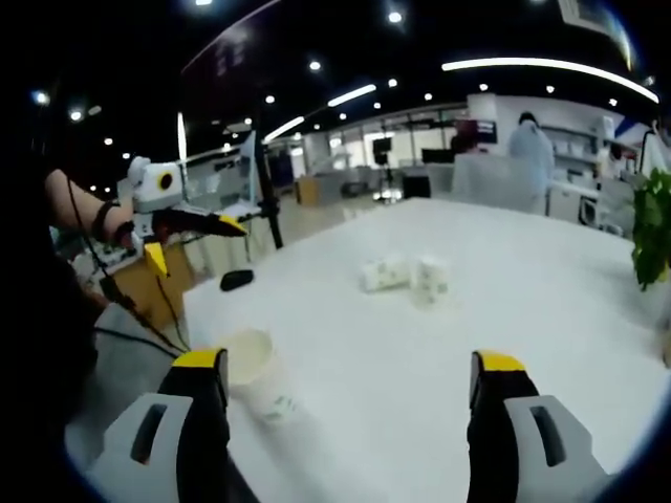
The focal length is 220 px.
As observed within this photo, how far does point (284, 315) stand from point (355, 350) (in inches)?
6.24

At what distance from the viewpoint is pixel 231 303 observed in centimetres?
44.2

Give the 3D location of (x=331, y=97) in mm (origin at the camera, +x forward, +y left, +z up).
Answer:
(4044, 341, 3485)

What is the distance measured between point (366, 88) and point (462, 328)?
15.549 ft

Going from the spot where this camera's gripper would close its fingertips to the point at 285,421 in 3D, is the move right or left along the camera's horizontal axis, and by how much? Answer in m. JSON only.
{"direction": "left", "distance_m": 0.080}

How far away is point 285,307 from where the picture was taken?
0.408 meters

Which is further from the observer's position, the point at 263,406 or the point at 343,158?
the point at 343,158

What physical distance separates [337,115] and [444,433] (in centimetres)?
600.9

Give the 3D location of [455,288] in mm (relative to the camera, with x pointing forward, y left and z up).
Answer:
(384, -205, -64)

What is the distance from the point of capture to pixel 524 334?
23.7 centimetres

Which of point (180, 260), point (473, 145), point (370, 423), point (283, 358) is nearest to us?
point (370, 423)

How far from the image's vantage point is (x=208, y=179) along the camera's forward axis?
4.617m

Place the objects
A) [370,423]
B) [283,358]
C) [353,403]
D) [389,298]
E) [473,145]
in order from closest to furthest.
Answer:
[370,423], [353,403], [283,358], [389,298], [473,145]

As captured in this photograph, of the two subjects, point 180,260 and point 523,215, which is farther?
point 180,260

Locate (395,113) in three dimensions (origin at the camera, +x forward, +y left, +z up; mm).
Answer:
(4607, -1198, 3487)

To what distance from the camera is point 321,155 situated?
518.1 cm

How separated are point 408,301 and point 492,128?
3.052 m

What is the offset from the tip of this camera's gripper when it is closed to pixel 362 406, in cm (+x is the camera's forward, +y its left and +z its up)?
(7.9, -0.5, -11.4)

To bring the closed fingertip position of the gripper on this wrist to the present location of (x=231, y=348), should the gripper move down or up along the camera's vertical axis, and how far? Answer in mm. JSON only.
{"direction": "down", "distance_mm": 37}

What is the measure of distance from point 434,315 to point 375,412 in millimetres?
185

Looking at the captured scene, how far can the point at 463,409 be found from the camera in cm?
17.3

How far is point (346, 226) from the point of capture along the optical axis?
0.846 m

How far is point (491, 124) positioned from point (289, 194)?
460.8 cm

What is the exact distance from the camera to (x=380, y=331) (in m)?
0.319

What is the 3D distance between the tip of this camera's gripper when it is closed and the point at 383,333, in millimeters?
201

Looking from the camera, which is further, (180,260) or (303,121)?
(303,121)

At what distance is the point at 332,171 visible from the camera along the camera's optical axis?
4.899 meters
